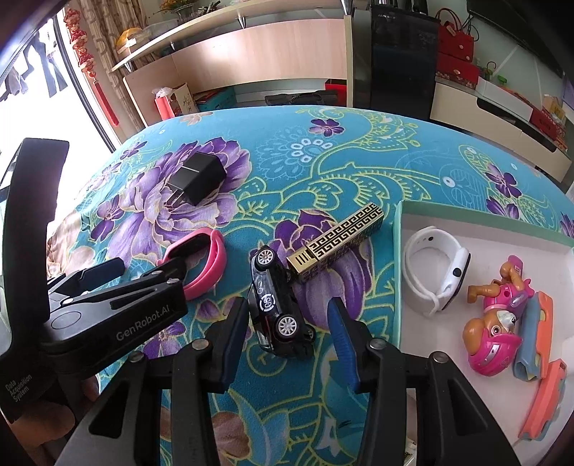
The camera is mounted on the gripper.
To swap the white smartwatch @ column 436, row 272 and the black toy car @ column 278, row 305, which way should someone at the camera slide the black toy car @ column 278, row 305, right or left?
Right.

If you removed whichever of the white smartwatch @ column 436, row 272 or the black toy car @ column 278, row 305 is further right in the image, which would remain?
The black toy car.

